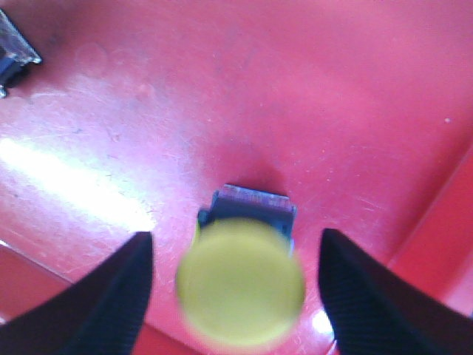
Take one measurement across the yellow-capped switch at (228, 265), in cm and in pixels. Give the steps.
True size ≈ 3.8 cm
Opposite edges: (184, 254), (305, 285)
Size in the image = √((305 − 184)² + (285 − 254)²) = 125 px
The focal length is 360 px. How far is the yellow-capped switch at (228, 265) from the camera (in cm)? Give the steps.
Depth = focal length × true size ÷ size in the image = 360 × 3.8 ÷ 125 = 10.9 cm
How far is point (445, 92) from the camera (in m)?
0.17
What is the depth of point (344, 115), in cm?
17.4
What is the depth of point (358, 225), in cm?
18.0
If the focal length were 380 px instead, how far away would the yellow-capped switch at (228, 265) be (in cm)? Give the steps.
Depth = focal length × true size ÷ size in the image = 380 × 3.8 ÷ 125 = 11.6 cm
